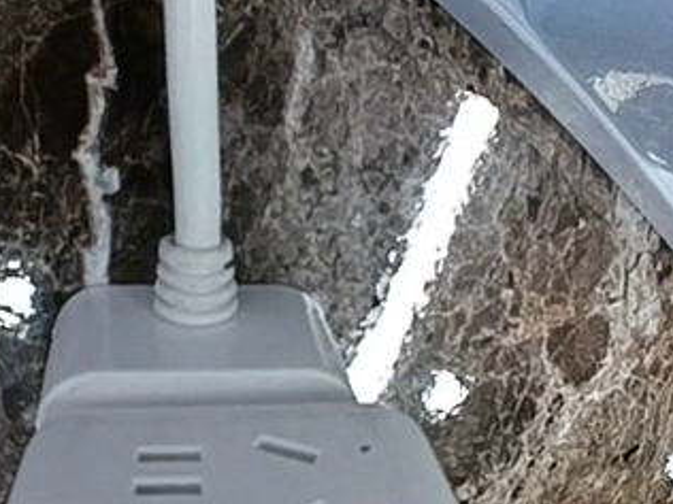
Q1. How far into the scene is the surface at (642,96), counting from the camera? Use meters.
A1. 0.083

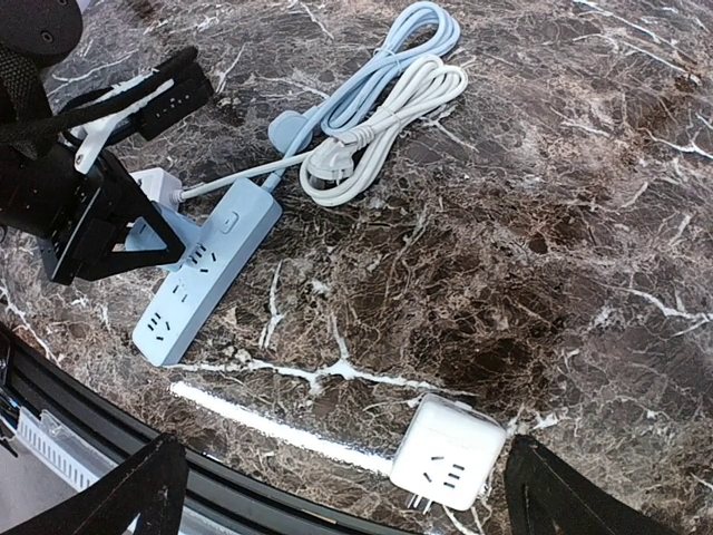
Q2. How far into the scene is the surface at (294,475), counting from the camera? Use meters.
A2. 0.271

